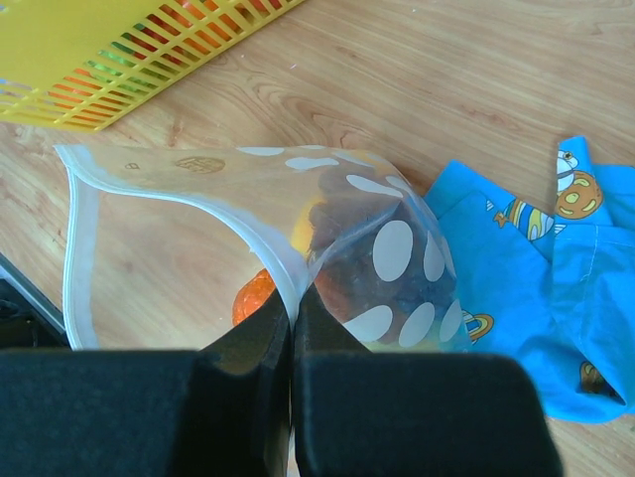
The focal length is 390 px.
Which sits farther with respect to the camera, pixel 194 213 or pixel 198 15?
pixel 194 213

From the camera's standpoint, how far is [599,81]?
29.9 cm

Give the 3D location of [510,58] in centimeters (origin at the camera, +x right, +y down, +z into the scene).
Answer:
(16.5, -15.0, 32.2)

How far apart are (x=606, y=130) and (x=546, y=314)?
0.493 ft

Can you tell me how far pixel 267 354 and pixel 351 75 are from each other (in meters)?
0.348

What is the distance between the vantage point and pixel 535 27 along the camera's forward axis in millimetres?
316

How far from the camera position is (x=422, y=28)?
13.74 inches

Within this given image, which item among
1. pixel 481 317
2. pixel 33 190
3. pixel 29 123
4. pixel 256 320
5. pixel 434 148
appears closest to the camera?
pixel 256 320

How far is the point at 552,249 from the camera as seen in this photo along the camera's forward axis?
30.3 cm

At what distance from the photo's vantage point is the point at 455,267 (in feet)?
1.085

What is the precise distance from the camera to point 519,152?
31.8 cm

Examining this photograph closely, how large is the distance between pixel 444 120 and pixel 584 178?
12.1 cm

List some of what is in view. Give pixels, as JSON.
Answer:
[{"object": "pale zipper", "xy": [248, 224]}, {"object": "orange", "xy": [253, 295]}]

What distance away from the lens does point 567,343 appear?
27.6 centimetres

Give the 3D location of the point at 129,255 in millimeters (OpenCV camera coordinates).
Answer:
(-225, 24, 467)

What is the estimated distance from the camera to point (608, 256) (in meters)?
0.255

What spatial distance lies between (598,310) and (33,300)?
63.9 cm

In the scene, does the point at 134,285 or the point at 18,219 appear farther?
the point at 18,219
